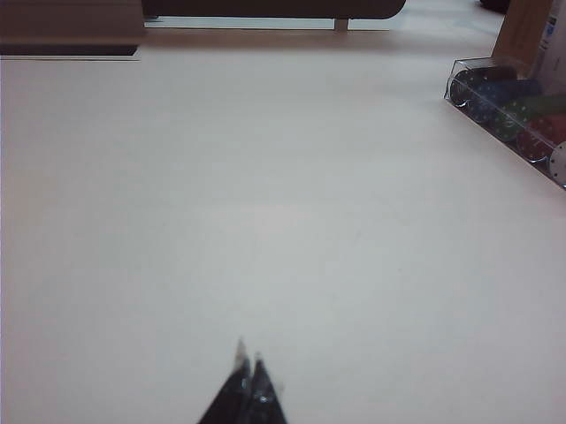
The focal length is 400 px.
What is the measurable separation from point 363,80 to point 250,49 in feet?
0.632

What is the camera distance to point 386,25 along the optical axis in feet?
2.418

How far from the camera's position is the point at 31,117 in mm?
425

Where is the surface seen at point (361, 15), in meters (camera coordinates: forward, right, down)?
(0.682, 0.123, -0.330)

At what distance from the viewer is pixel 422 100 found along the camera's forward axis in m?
0.488

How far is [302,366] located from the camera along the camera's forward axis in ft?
0.712

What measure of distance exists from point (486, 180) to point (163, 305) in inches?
11.42

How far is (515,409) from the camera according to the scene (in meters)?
0.202

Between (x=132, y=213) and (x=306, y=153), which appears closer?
(x=132, y=213)

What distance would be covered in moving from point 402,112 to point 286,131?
0.143 metres

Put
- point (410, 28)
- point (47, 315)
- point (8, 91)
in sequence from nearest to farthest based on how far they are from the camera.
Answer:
point (47, 315) → point (8, 91) → point (410, 28)

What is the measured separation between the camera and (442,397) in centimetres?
20.6

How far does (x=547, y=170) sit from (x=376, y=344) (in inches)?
10.05

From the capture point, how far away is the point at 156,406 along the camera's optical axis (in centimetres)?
19.8

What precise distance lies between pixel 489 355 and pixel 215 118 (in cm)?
33.6

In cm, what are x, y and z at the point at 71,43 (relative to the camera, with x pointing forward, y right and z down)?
(61.0, -32.8, -25.2)

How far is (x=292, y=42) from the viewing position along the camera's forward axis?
2.112ft

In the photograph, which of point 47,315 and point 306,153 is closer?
point 47,315

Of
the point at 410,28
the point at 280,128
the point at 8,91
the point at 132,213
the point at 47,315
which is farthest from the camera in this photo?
the point at 410,28

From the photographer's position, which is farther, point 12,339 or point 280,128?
point 280,128

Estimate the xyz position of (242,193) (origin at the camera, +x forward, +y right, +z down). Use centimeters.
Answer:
(33.4, -3.8, -1.4)

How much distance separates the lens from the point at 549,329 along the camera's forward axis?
0.240 meters

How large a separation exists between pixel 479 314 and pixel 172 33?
62.7 centimetres
